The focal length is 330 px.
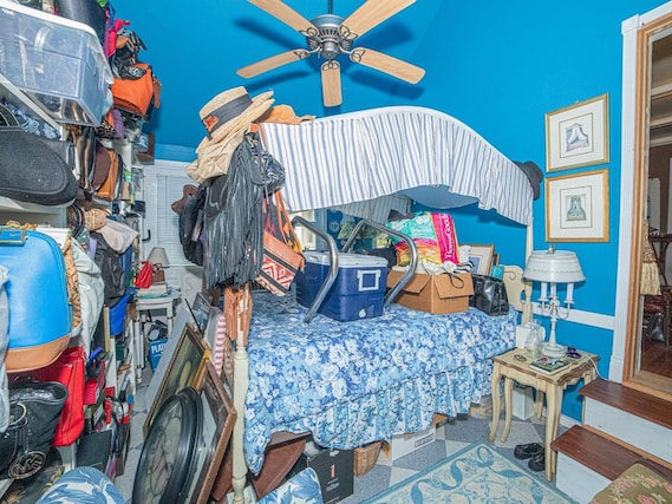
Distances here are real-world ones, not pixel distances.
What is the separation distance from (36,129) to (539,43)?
328cm

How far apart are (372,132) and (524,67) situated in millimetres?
1944

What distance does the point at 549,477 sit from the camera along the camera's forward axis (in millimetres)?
1868

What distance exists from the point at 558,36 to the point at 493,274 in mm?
1909

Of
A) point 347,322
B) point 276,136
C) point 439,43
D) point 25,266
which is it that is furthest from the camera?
point 439,43

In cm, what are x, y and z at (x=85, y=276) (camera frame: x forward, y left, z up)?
(134, 99, -10)

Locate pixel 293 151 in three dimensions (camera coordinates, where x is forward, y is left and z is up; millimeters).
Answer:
(1533, 195, 471)

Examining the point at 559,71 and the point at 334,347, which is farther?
the point at 559,71

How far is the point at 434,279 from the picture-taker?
216 cm

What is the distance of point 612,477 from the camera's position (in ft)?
5.11

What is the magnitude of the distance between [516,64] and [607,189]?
4.46 ft

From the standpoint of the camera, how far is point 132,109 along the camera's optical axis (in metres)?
2.13

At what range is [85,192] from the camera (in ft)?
5.74

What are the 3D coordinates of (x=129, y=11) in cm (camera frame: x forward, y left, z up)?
(272, 167, 195)

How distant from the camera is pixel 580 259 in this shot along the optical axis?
232cm

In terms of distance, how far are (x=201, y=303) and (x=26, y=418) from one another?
1.61 metres

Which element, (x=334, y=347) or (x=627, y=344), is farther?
(x=627, y=344)

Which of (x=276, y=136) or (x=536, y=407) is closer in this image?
(x=276, y=136)

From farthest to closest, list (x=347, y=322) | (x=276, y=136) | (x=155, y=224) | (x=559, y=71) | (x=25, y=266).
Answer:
(x=155, y=224) > (x=559, y=71) > (x=347, y=322) > (x=276, y=136) > (x=25, y=266)

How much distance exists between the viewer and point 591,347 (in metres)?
2.25

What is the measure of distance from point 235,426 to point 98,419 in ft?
3.37

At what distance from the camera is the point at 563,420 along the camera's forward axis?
2384mm

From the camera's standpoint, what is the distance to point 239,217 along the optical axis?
1.32 m
